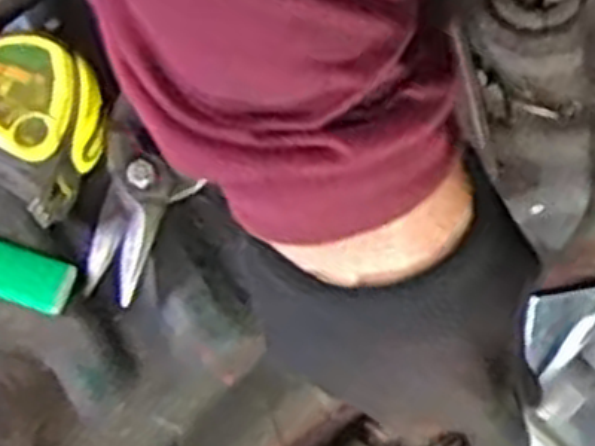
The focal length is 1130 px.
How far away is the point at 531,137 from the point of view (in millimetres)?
519

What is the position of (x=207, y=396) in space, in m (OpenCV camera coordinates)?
(-0.039, 0.076, 0.492)

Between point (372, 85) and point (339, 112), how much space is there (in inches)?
0.49

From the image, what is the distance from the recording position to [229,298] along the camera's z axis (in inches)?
19.30

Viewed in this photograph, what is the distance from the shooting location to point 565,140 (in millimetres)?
518

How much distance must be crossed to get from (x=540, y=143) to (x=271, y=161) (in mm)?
218

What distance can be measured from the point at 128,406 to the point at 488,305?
17.6 cm

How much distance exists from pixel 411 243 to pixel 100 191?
0.609 ft

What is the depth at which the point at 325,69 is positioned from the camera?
325mm

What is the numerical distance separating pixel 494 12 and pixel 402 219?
0.209m

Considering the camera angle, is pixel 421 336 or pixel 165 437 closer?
pixel 421 336

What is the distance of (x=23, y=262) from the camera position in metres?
0.484

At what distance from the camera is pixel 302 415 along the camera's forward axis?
0.593 m

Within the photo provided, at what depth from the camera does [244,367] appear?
0.496 m

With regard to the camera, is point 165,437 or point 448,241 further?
point 165,437

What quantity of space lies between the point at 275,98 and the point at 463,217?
78 millimetres

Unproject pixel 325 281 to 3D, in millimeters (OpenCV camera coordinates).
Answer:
(9, 20, 373)

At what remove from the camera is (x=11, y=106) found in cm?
47.8

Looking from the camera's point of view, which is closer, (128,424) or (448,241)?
(448,241)

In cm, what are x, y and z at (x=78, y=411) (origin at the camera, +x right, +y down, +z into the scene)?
(-9.3, 7.9, 47.5)

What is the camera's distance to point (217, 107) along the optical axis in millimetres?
338
